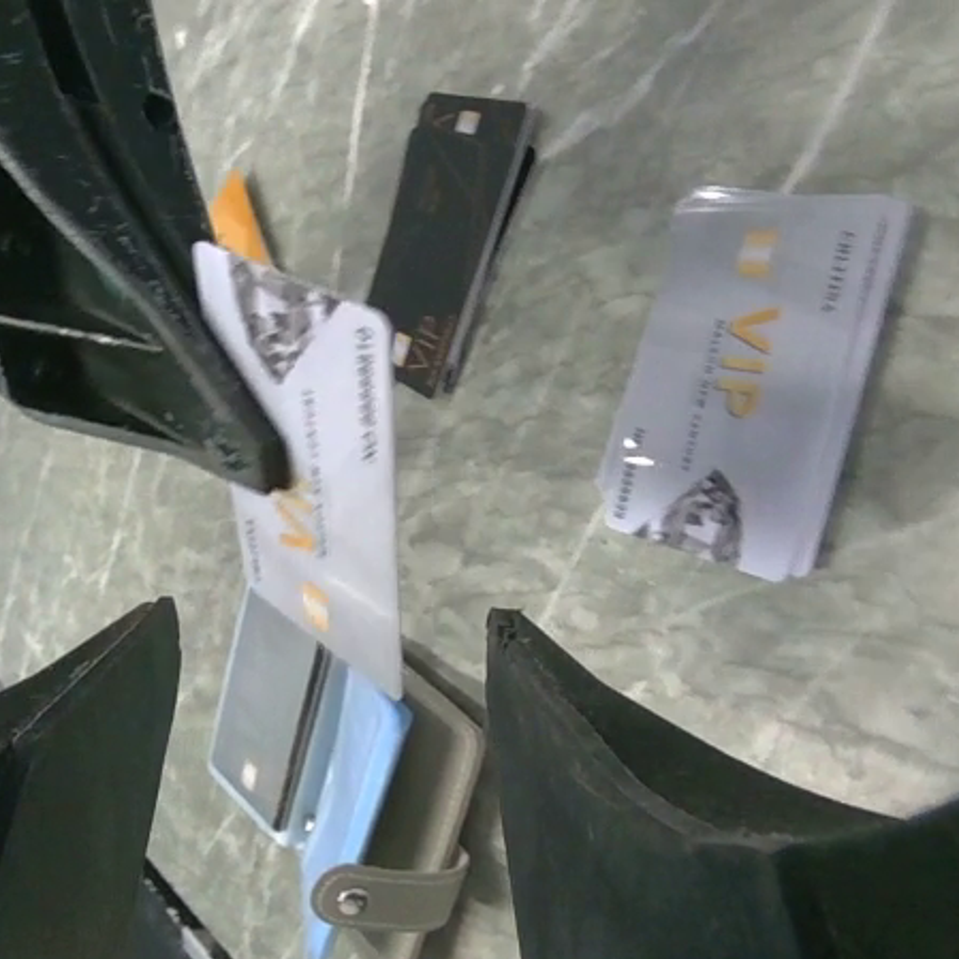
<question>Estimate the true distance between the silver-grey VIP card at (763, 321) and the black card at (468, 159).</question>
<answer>approximately 126mm</answer>
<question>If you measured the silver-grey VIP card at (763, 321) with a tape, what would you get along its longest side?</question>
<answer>approximately 88mm</answer>
